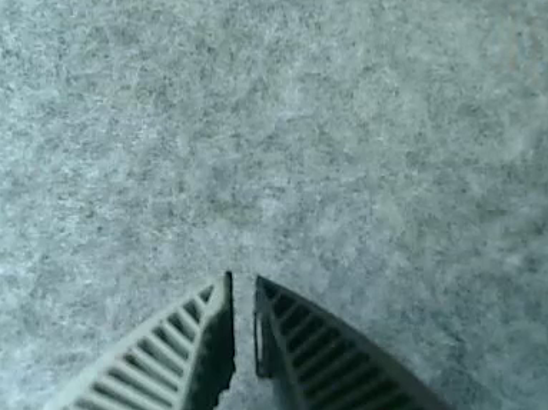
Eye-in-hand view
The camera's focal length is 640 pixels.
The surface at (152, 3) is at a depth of 19.4 centimeters.
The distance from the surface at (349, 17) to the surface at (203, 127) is 5.4 centimeters.
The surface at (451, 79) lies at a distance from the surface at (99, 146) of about 9.9 centimeters.
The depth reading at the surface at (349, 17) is 18.8 centimeters.
